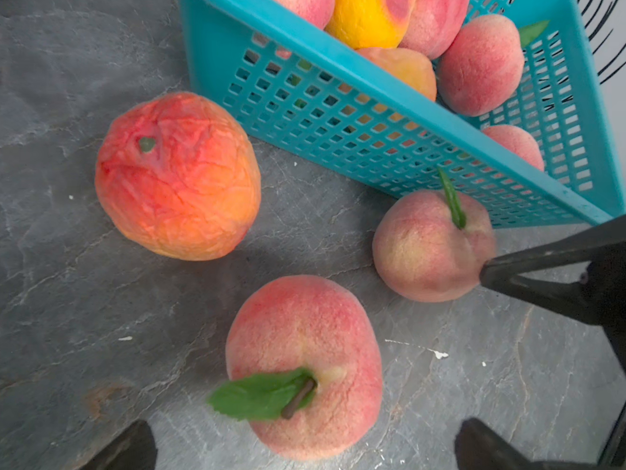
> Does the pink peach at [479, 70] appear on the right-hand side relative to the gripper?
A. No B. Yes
B
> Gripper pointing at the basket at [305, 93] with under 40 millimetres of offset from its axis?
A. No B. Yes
A
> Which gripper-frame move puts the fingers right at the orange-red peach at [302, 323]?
Left by 1 millimetre; up by 3 millimetres; forward by 44 millimetres
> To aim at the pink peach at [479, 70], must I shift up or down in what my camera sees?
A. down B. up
B
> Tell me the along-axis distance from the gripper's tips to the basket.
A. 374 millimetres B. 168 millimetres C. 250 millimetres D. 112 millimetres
D
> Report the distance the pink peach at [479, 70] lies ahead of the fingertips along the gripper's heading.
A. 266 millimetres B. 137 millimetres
A
